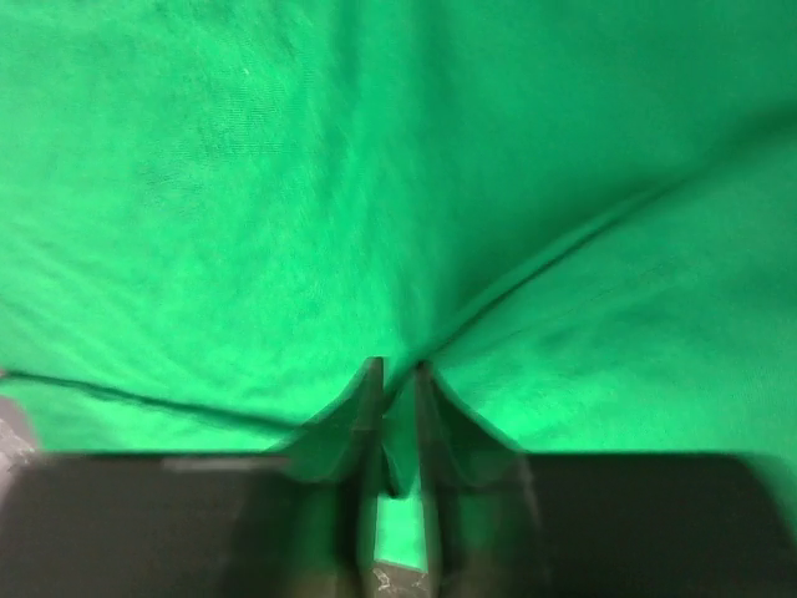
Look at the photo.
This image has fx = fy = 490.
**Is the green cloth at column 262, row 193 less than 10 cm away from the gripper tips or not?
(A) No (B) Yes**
B

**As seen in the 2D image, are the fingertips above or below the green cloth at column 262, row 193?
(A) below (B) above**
A

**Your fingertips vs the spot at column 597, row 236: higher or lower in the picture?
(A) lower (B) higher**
A

